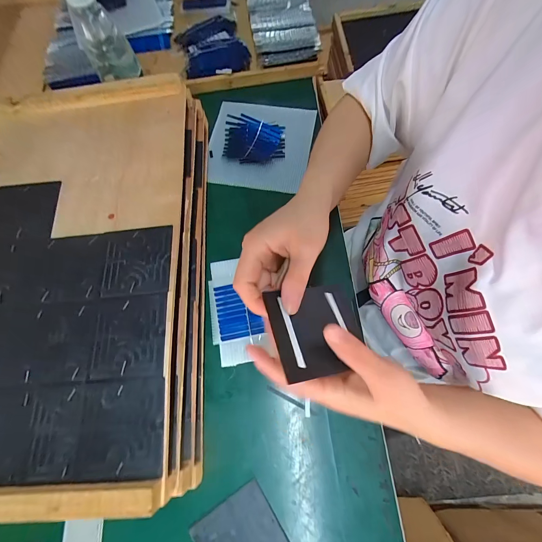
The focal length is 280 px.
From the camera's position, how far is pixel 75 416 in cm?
25.1

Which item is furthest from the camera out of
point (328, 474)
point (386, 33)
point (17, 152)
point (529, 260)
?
point (386, 33)

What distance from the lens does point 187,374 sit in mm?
296

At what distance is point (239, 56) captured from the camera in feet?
1.545

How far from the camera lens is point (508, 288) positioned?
0.220 meters

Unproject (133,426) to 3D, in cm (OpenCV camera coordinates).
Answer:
(-12.3, 13.8, 24.5)

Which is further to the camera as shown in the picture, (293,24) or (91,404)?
(293,24)

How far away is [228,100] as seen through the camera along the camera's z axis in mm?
465

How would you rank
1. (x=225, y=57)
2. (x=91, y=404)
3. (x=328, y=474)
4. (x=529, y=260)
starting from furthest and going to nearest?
(x=225, y=57) > (x=328, y=474) > (x=91, y=404) > (x=529, y=260)

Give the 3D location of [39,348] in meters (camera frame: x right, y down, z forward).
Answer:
(-0.234, 0.079, 0.279)

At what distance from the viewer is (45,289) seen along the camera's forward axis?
29.8 centimetres

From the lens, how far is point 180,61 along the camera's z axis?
0.469 metres

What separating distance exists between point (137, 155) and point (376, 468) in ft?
1.491

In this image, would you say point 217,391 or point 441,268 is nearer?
point 441,268

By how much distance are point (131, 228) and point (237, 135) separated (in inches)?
9.03

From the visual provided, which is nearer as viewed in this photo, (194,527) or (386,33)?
(194,527)

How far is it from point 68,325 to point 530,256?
411 mm

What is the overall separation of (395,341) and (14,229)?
0.605 m

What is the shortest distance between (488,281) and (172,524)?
380 millimetres

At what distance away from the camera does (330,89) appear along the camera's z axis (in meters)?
0.828

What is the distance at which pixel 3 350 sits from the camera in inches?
11.06

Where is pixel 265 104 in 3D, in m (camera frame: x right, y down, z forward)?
(-0.008, -0.277, 0.458)

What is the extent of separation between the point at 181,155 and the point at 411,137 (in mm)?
270
